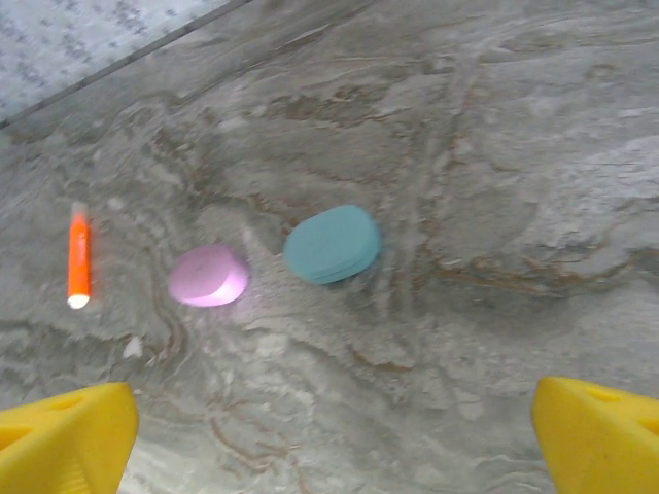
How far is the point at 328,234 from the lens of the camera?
24.5 cm

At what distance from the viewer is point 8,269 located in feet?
1.54

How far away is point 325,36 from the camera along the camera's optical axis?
379 millimetres

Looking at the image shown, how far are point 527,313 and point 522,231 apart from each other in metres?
0.05

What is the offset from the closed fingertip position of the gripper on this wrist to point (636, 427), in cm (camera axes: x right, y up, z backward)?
(5.0, 0.5, 2.7)

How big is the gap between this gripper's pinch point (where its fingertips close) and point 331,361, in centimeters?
14.8

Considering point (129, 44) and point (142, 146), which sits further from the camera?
point (129, 44)

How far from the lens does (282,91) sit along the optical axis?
0.37 m

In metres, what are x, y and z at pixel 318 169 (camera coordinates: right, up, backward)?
(-0.009, 0.060, -0.309)

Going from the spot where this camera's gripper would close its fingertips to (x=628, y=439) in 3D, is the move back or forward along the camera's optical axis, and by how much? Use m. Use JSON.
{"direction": "back", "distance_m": 0.028}

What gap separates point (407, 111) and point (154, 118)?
0.31 m

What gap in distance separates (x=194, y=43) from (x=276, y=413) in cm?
46.2

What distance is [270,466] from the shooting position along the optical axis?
0.746ft

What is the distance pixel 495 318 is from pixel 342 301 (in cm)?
9.0

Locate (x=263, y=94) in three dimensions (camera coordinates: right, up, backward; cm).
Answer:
(-6.5, 14.8, -38.6)

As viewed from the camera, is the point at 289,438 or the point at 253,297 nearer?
the point at 289,438

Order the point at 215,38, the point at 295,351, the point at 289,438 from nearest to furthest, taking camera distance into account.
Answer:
the point at 289,438 < the point at 295,351 < the point at 215,38

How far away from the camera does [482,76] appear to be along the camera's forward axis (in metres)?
0.28

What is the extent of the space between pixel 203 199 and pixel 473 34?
0.26m

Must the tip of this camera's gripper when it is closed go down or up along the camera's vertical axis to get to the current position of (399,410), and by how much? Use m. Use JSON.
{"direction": "down", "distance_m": 0.049}

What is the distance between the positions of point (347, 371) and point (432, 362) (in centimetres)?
4.9

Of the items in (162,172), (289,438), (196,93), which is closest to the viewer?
(289,438)

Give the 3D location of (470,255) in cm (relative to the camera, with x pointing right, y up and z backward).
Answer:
(7.9, -0.5, -22.7)

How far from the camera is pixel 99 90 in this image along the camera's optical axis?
58.0cm

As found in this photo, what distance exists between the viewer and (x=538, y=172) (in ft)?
0.75

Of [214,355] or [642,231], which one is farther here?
[214,355]

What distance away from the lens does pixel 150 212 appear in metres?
0.39
